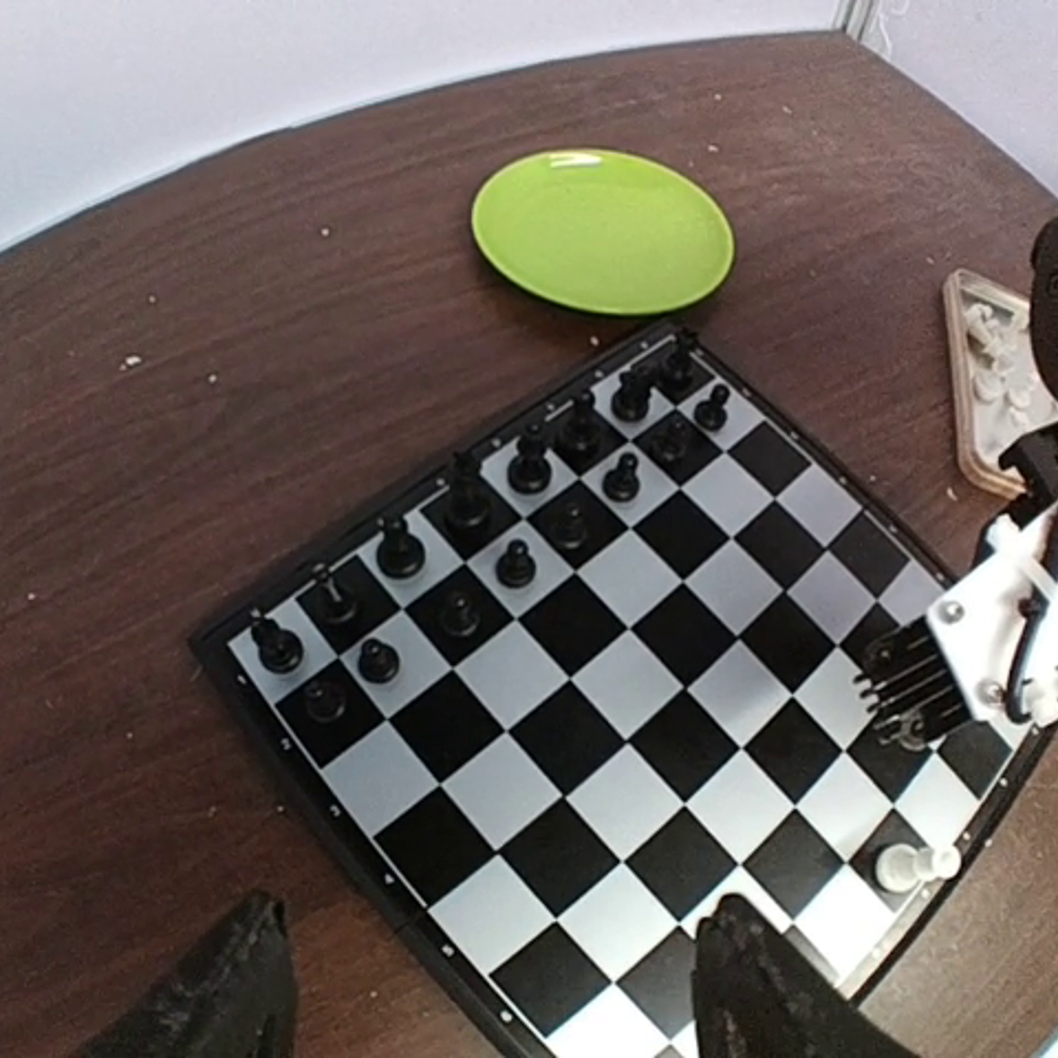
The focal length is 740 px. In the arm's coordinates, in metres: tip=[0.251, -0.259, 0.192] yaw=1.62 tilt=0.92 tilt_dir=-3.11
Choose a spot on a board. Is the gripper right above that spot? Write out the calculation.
Board: at (646, 743)
Spot straight below the gripper: (484, 926)
Error right in the picture ≈ 0.060 m
Error up in the picture ≈ 0.066 m
Picture right, in the arm's axes = (cos(yaw), sin(yaw)) = (cos(1.62), sin(1.62)) = (-0.049, 0.999)
Picture up, in the arm's axes = (-sin(yaw), cos(yaw)) = (-0.999, -0.049)
Move = error right * picture right + error up * picture up = 0.060 * (-0.049, 0.999) + 0.066 * (-0.999, -0.049) = (-0.069, 0.057) m
Goal = tip + move = (0.251, -0.259) + (-0.069, 0.057) = (0.182, -0.202) m
Distance to move = sqrt((-0.069)^2 + 0.057^2) = 0.089 m
Lined up (within 0.02 m)? 0.089 >= 0.02, so no
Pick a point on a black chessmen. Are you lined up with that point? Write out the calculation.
Black chessmen: at (278, 644)
Spot straight below the gripper: (484, 926)
Error right in the picture ≈ -0.080 m
Error up in the picture ≈ 0.101 m
Picture right, in the arm's axes = (cos(yaw), sin(yaw)) = (cos(1.62), sin(1.62)) = (-0.049, 0.999)
Picture up, in the arm's axes = (-sin(yaw), cos(yaw)) = (-0.999, -0.049)
Move = error right * picture right + error up * picture up = -0.080 * (-0.049, 0.999) + 0.101 * (-0.999, -0.049) = (-0.097, -0.085) m
Goal = tip + move = (0.251, -0.259) + (-0.097, -0.085) = (0.154, -0.344) m
Distance to move = sqrt((-0.097)^2 + (-0.085)^2) = 0.129 m
Lined up (within 0.02 m)? 0.129 >= 0.02, so no
